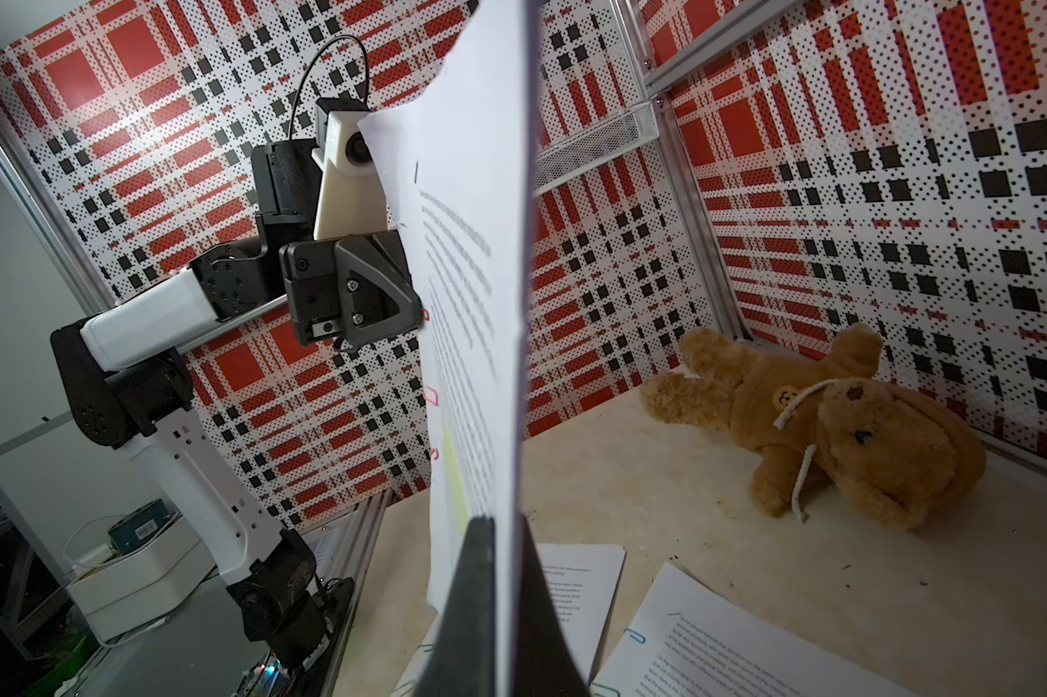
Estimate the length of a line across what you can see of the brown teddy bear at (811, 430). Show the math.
True size ≈ 19.9 cm
Endpoints: (752, 499), (880, 352)
Size in pixels = √((880 − 752)² + (499 − 352)²) = 195 px
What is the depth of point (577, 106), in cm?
75.5
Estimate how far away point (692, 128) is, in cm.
71.4
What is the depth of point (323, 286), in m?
0.284
